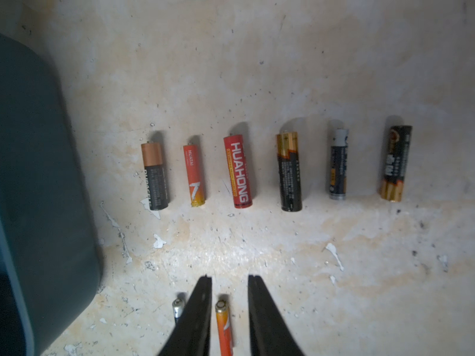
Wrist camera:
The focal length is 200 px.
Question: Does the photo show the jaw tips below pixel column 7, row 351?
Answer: No.

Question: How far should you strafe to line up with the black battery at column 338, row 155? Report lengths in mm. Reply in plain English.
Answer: 69 mm right, roughly.

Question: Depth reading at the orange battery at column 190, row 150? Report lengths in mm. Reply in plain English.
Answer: 144 mm, roughly.

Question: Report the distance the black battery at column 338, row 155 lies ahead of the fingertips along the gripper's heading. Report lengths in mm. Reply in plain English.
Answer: Still 57 mm.

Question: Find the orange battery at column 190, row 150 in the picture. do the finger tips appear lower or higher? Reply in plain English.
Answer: The finger tips are lower in the picture.

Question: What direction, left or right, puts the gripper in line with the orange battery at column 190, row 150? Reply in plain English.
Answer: Left, judging by the image.

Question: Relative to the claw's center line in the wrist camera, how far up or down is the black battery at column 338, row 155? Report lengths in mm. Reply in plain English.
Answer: Moving 42 mm up aligns it.

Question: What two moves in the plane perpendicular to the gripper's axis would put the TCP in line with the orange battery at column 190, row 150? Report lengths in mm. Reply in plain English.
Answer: It's 27 mm left and 39 mm up in the gripper's frame.

